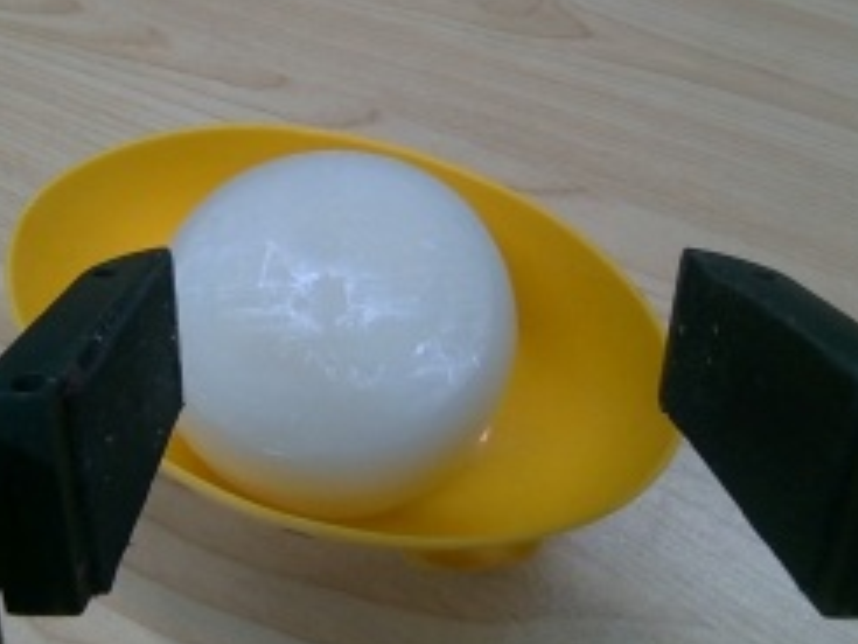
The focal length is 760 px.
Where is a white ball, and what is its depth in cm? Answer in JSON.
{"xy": [341, 281], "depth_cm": 12.7}
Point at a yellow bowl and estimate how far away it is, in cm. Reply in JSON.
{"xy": [576, 453], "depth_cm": 13.8}
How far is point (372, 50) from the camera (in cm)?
24.7
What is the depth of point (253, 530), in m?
0.170
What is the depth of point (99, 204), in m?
0.159
